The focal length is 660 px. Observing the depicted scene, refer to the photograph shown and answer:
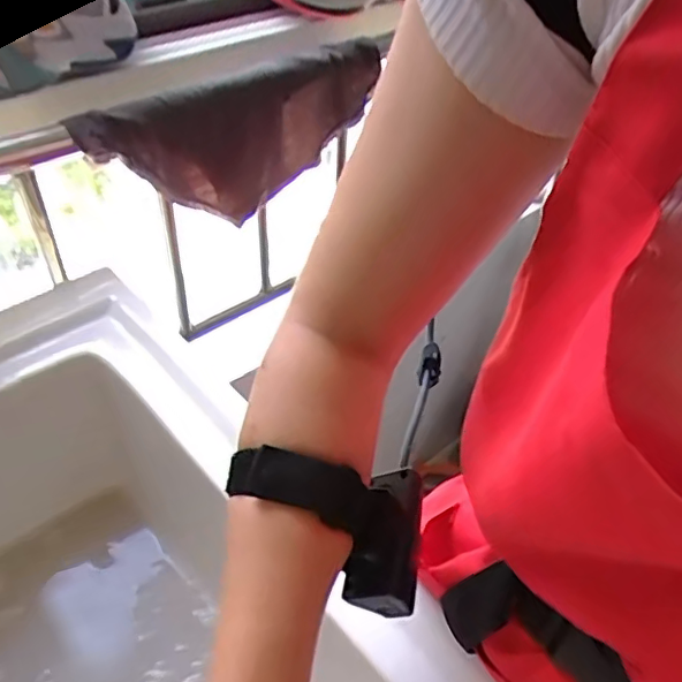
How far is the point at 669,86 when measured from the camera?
17.3 cm

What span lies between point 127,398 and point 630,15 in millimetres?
522

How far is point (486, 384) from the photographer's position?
295 mm

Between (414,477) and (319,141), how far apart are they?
563 millimetres

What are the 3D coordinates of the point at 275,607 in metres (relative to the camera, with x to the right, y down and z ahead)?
(-0.027, 0.109, 0.268)

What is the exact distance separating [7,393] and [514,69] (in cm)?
45.6

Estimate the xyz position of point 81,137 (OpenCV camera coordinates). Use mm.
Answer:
(-229, -180, 579)

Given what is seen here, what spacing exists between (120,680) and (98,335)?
283 millimetres

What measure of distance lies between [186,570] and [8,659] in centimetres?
15.0

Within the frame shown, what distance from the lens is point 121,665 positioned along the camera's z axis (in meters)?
0.517

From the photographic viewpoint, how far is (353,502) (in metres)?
0.317

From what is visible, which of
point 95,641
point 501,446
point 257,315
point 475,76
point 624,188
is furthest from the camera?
point 257,315

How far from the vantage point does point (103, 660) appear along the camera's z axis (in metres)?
0.521

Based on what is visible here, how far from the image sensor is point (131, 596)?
1.819 ft

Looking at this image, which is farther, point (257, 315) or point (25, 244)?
point (257, 315)

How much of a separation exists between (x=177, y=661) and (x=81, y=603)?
0.324ft

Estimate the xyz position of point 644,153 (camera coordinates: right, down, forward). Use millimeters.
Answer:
(86, -53, 186)

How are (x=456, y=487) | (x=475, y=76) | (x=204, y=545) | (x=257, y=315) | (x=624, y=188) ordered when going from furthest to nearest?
(x=257, y=315), (x=204, y=545), (x=456, y=487), (x=475, y=76), (x=624, y=188)

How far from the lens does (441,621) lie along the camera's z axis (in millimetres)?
403

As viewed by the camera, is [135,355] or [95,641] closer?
[95,641]

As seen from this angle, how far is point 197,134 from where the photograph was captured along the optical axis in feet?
2.233

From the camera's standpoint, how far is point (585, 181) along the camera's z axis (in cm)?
21.1
